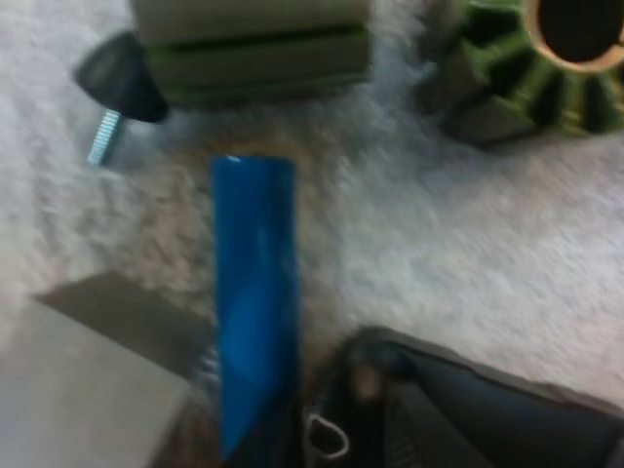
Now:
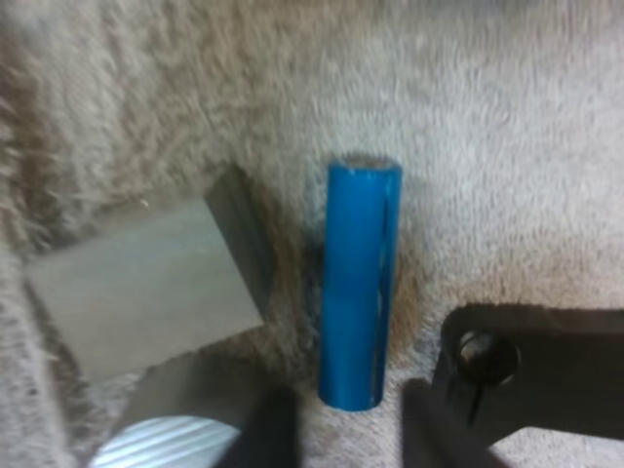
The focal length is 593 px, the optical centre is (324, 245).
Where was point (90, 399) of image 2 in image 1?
out of view
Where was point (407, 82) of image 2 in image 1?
[351, 273]
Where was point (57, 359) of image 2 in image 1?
out of view
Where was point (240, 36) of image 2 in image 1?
[183, 223]
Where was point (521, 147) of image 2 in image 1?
[470, 343]
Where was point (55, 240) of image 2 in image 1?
out of view
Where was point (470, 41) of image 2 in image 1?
[414, 236]
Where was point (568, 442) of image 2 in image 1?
out of view
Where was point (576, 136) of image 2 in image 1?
[527, 334]
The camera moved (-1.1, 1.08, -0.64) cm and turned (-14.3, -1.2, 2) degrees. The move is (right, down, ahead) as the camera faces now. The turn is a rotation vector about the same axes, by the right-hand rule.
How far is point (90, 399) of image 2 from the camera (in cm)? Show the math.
In image 1: out of view, so can't triangulate
Depth: about 16.9 cm
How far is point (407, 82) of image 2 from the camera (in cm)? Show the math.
In image 1: (351, 273)
Lens distortion: small
With the camera's turn undone = (351, 273) rotated by (14.3, 1.2, -2) degrees = (363, 122)
Shift in x = 363 - 407 = -44 px
Pixels from centre = 363 - 324 = 39 px
Depth = (focal length * move right - pixels from centre * move ahead) / shift = (593 * (-1.1) - 39 * (-0.64)) / (-44) = (-652.3 - (-24.96)) / (-44) = -627.34 / (-44) = 14.3 cm
